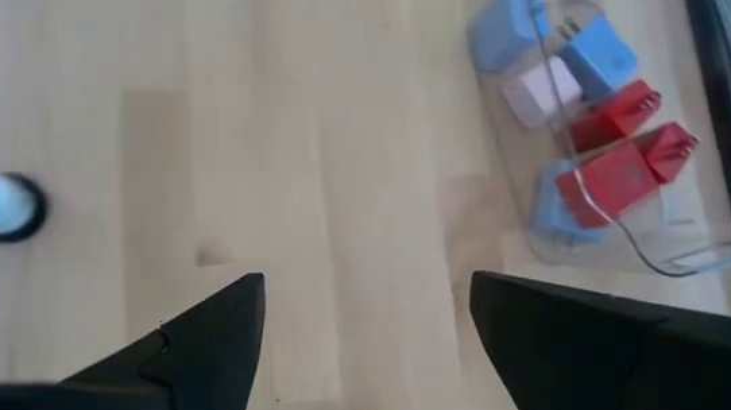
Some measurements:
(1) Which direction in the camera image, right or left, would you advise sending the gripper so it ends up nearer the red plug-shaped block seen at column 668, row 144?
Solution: Right
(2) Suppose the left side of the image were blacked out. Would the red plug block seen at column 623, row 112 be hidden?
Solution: No
